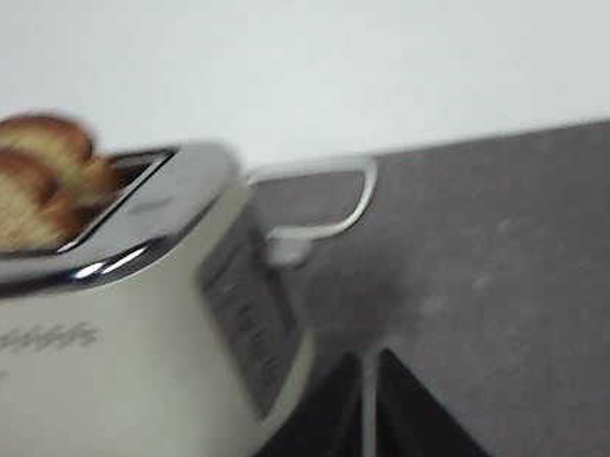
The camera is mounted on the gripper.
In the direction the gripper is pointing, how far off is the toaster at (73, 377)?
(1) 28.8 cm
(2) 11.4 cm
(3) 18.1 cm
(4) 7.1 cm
(3) 18.1 cm
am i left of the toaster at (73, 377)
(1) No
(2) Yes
(1) No
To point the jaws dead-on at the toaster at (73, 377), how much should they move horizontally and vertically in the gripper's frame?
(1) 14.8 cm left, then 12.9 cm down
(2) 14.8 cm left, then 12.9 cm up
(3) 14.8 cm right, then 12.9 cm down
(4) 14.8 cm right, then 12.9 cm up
(1) 14.8 cm left, then 12.9 cm down
